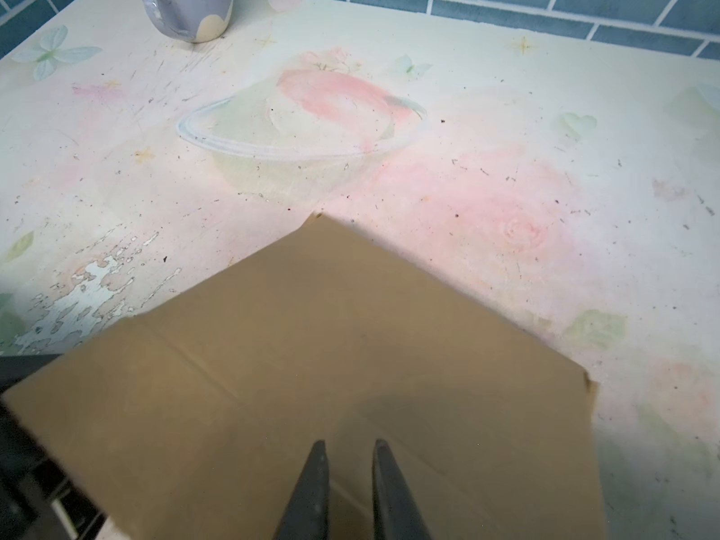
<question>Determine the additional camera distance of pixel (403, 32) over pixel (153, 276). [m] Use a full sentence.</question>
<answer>Compared with pixel (153, 276), pixel (403, 32) is farther from the lens by 0.169 metres.</answer>
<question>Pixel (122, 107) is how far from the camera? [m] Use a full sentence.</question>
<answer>Pixel (122, 107) sits 0.355 metres from the camera.</answer>
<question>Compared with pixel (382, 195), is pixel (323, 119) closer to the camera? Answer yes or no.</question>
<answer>no</answer>
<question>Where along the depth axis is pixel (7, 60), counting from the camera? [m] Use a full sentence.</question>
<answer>The camera sees pixel (7, 60) at a depth of 0.396 metres.</answer>
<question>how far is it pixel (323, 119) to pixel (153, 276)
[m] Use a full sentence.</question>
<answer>The direct distance between pixel (323, 119) and pixel (153, 276) works out to 0.233 metres.</answer>
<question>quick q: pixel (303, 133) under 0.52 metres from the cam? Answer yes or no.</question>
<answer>yes</answer>
